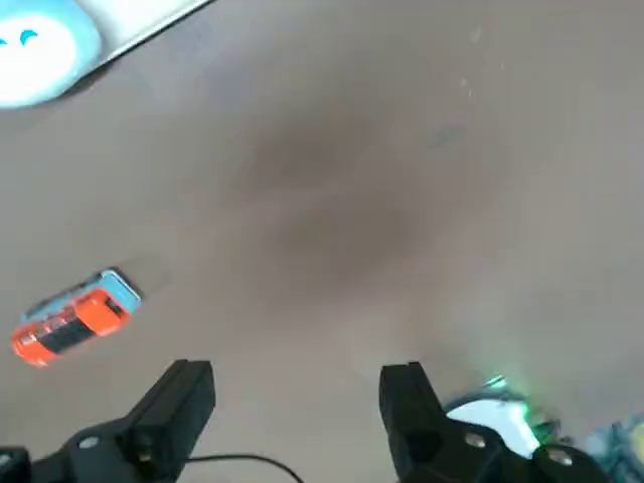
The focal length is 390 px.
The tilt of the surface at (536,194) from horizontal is 0 deg.
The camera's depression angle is 60 deg.
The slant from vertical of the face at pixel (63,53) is 61 deg.
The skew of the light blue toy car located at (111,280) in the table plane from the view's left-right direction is 6 deg.
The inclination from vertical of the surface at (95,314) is 76 deg.
